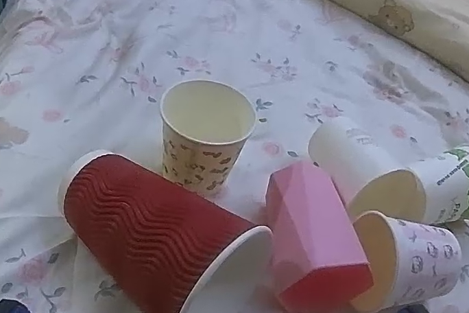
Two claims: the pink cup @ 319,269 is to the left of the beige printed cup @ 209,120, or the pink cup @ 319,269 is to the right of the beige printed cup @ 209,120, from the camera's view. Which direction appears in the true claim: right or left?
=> right
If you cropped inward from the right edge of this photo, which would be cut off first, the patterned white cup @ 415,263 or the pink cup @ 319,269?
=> the patterned white cup
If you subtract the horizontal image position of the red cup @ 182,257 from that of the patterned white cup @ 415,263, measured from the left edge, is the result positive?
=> yes
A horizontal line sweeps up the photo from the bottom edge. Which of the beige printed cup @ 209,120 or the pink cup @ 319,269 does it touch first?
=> the pink cup
